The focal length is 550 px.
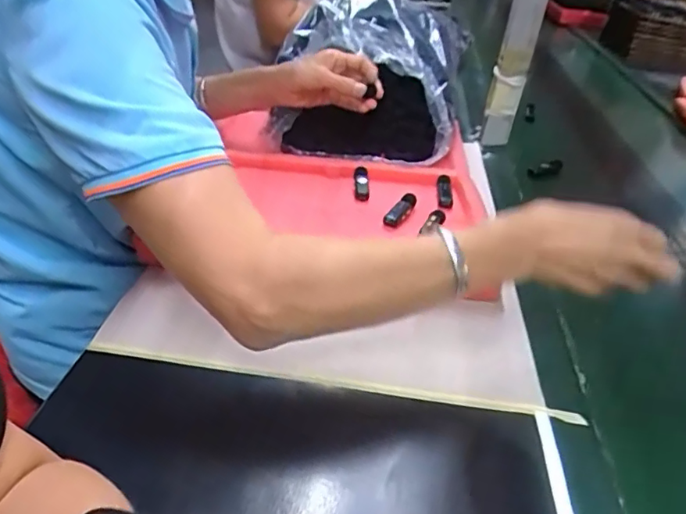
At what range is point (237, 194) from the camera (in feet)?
1.23

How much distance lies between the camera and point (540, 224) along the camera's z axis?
426 mm

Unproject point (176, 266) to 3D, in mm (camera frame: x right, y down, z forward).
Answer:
(-115, 7, 384)

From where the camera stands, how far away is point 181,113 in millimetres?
376

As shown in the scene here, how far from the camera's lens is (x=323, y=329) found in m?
0.39

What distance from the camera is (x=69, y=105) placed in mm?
362

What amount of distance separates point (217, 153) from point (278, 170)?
35.4 cm

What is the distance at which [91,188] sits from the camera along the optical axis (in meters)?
0.39

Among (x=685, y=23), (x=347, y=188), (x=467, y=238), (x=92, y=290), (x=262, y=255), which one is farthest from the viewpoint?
(x=685, y=23)

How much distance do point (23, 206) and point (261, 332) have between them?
0.931 feet

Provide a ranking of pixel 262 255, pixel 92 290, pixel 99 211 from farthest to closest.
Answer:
1. pixel 92 290
2. pixel 99 211
3. pixel 262 255

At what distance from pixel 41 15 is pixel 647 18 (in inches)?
68.97

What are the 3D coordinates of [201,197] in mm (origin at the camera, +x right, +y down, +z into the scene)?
(-94, -40, 369)

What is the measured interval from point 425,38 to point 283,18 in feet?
1.93

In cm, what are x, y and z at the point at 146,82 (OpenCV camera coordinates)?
(-13.1, -11.6, 36.8)

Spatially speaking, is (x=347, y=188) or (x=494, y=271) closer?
(x=494, y=271)

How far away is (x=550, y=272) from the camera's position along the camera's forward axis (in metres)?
0.46

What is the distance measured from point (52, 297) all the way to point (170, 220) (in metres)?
0.28

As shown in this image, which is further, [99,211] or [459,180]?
[459,180]

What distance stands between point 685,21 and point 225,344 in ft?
5.82

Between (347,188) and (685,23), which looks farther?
(685,23)

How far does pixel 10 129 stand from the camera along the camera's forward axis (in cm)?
44.2

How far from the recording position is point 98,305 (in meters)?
0.58
